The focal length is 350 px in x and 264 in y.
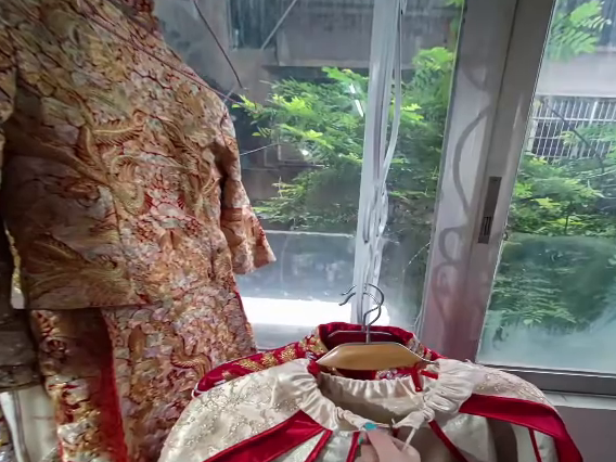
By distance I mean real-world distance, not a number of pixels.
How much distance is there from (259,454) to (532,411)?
0.324 m

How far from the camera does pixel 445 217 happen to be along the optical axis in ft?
2.447

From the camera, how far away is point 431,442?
1.108 feet

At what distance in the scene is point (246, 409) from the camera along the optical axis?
0.372m

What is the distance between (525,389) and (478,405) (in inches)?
2.64

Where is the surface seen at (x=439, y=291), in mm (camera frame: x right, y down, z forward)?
(316, 189, 779)

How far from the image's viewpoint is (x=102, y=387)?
0.466 metres

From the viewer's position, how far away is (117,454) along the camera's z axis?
472 millimetres

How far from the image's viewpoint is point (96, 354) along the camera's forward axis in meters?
0.457

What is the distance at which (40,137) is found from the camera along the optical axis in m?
0.411

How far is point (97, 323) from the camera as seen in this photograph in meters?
0.451

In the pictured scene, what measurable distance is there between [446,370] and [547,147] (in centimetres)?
755.8

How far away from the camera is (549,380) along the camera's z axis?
103.5 cm

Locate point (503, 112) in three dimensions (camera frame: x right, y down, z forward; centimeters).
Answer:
(38.9, -30.6, 70.2)

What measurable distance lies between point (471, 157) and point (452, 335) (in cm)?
55.0

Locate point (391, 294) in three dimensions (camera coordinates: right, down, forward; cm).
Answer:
(20.9, 20.9, 83.3)
